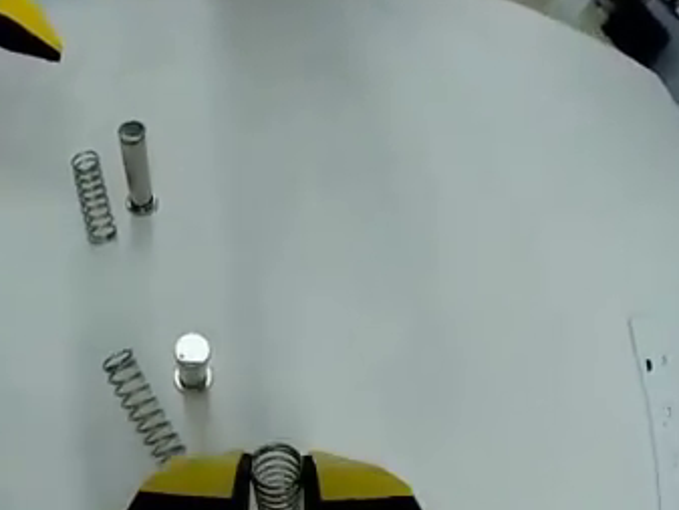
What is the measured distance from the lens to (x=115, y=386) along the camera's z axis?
166 mm

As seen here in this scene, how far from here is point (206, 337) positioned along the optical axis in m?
0.190

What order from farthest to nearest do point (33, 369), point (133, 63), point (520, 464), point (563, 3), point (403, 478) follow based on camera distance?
point (563, 3) > point (133, 63) > point (520, 464) > point (403, 478) > point (33, 369)

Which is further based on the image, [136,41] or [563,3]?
[563,3]

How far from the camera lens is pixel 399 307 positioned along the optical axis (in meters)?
0.231

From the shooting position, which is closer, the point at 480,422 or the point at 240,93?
the point at 480,422

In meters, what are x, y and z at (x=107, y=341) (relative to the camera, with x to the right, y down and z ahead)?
(-0.106, 0.040, 0.173)

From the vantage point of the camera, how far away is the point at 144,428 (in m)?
0.162

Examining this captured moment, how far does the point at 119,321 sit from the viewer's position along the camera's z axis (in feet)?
0.587

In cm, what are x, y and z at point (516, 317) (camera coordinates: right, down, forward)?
(11.5, 3.8, 25.6)

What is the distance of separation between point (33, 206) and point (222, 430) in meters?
0.156

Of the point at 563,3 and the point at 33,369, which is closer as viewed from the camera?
the point at 33,369

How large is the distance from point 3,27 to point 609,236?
457mm

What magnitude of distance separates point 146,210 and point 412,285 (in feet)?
0.497

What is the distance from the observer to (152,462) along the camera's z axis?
0.517 ft

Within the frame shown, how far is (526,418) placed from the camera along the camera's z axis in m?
0.228

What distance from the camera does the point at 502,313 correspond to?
0.254 metres

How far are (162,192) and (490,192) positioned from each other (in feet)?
0.730

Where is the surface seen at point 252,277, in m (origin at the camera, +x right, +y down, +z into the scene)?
(-0.043, 0.011, 0.211)

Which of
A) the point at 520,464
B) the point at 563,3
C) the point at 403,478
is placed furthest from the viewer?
the point at 563,3

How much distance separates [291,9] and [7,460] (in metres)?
0.383

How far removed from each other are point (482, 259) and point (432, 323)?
0.063 meters

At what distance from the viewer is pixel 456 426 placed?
21.1 cm
